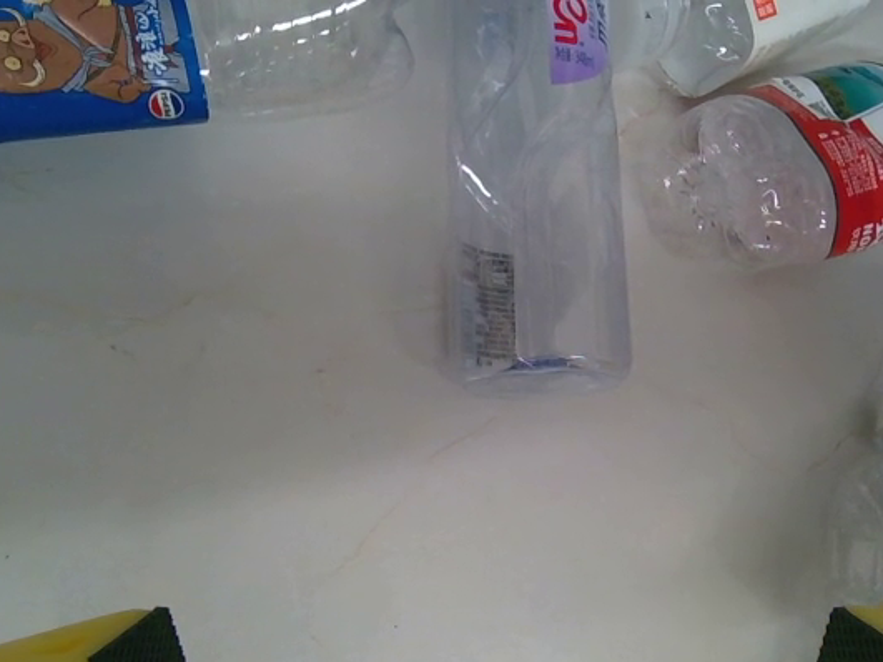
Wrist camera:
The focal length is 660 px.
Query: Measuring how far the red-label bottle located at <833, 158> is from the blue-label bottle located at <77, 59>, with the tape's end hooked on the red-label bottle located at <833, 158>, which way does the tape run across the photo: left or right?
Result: left
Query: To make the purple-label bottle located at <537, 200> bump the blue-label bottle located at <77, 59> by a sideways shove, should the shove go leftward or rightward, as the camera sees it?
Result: leftward
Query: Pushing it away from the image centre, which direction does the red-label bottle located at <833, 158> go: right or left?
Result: right
